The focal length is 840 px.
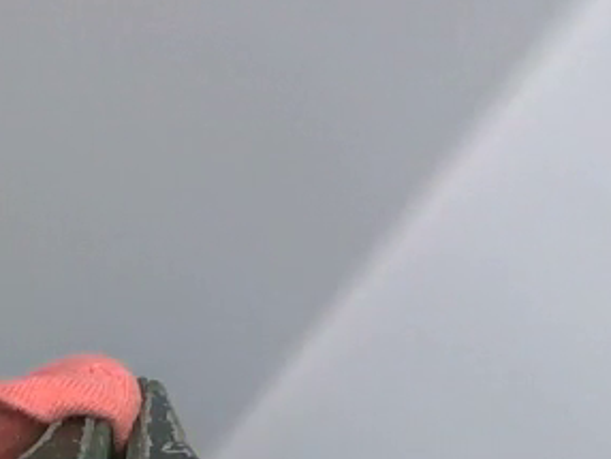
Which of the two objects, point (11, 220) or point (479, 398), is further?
point (479, 398)

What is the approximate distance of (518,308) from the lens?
89.6 cm

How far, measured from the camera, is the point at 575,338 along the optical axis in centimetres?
85.9

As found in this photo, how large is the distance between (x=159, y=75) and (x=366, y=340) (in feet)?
1.569

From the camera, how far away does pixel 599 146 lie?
87.9cm

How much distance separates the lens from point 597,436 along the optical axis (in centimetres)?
83.3

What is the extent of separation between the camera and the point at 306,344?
1.019m

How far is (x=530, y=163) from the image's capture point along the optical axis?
2.997 ft

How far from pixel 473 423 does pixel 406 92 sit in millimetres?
351

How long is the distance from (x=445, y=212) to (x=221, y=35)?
1.352 feet

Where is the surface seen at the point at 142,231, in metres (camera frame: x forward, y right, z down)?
(0.715, -0.142, 0.002)

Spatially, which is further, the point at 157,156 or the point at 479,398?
the point at 479,398

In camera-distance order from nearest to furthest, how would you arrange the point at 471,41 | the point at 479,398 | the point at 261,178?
1. the point at 261,178
2. the point at 471,41
3. the point at 479,398

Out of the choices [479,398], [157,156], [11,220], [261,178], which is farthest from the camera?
[479,398]

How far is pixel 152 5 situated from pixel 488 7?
35.5 cm

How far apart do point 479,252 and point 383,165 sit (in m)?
0.150

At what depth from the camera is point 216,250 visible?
2.608 ft

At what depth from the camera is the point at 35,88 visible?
0.556m

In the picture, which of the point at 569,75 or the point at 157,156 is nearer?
the point at 157,156

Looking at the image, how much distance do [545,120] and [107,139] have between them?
0.484 metres

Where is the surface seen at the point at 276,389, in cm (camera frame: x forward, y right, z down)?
(104.5, -3.7, 20.1)

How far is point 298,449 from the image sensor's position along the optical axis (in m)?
1.021

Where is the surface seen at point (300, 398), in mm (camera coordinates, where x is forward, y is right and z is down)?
(1031, -8, 208)
